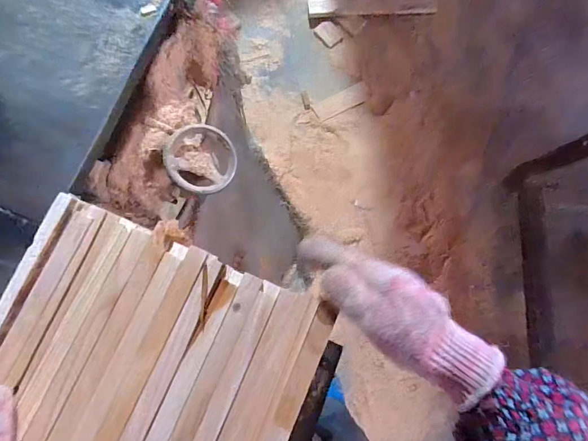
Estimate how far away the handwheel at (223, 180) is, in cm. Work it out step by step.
Edges: (162, 159), (237, 159)
Physical size ≈ 10.7 cm
Size in pixels = 237 - 162 = 75 px
Focal length ≈ 370 px
Depth = focal length · physical size / size in pixels = 370 · 10.7 / 75 = 52.8 cm
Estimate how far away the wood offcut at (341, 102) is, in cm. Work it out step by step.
Edges: (314, 114), (364, 90)
Physical size ≈ 19.4 cm
Size in pixels = √((364 - 314)² + (114 - 90)²) = 55 px
Depth = focal length · physical size / size in pixels = 370 · 19.4 / 55 = 130.5 cm
